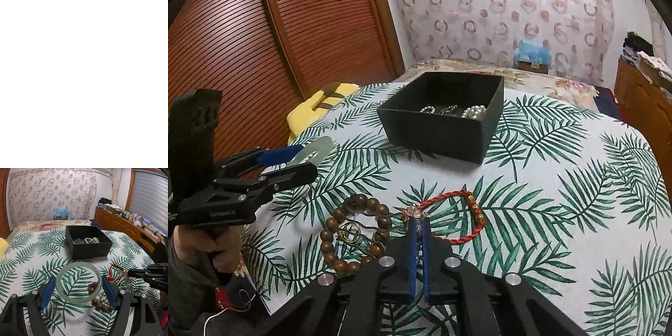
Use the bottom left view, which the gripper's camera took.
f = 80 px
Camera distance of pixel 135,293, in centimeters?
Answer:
17.0 cm.
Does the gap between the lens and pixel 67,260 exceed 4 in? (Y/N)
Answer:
Y
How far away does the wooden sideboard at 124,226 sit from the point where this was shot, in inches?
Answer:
The depth is 54.6 in.
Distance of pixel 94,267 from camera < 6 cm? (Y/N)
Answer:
N
